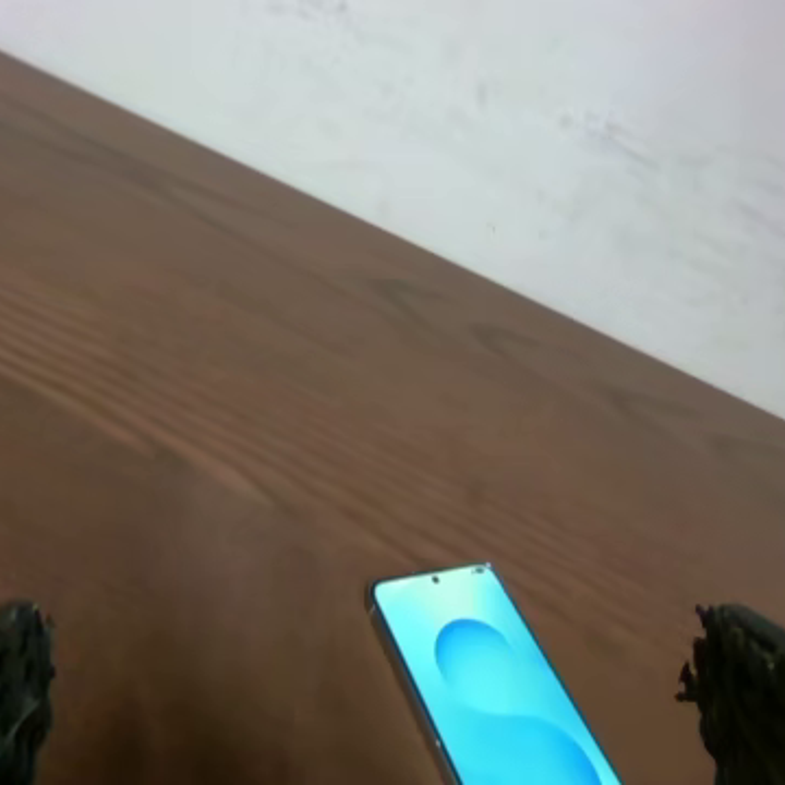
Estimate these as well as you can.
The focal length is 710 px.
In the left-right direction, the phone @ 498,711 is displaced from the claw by 50 mm right.
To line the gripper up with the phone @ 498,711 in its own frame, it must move 160 mm down.
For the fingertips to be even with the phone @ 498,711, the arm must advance 122 mm.
